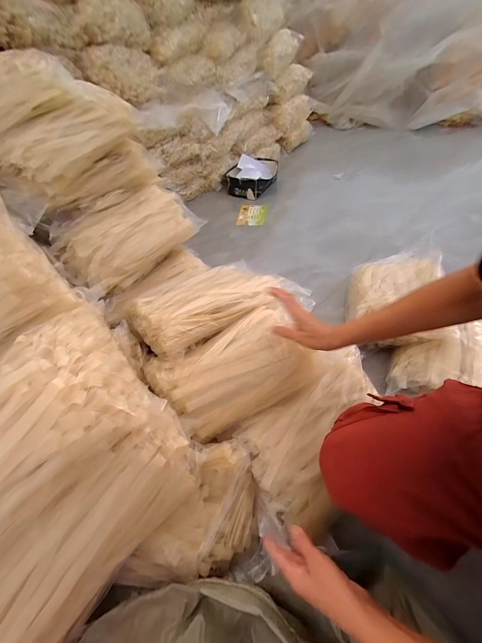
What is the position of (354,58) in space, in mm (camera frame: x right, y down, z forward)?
(818, -1896, 1893)

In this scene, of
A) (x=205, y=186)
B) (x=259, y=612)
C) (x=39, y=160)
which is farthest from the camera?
(x=205, y=186)

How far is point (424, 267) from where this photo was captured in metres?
0.796

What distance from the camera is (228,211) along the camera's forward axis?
1.515m

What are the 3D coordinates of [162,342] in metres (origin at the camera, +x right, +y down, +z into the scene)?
(-0.159, 0.043, 0.528)

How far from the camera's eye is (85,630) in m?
0.423

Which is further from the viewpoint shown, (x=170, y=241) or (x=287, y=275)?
(x=287, y=275)

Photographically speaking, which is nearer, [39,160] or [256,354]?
[256,354]

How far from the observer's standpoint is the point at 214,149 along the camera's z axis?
1.464 meters

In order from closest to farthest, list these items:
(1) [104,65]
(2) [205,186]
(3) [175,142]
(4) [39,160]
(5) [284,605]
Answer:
1. (5) [284,605]
2. (4) [39,160]
3. (1) [104,65]
4. (3) [175,142]
5. (2) [205,186]

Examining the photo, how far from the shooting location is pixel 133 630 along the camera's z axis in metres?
0.413

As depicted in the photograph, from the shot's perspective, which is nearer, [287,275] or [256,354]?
[256,354]

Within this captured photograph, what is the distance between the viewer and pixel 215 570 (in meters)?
0.457

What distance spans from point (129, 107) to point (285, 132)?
1.369 m

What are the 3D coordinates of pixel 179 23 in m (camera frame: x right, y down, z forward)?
(-0.276, -1.332, 1.174)

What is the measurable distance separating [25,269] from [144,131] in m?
1.057

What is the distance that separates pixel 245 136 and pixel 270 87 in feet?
1.137

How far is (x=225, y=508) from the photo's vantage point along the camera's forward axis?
0.484m

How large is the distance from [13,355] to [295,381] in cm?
47.1

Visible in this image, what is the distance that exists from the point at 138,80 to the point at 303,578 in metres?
1.661

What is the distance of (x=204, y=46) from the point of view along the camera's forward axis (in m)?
1.360

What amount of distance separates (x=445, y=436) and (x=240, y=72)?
182.1 cm

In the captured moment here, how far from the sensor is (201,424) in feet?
1.707
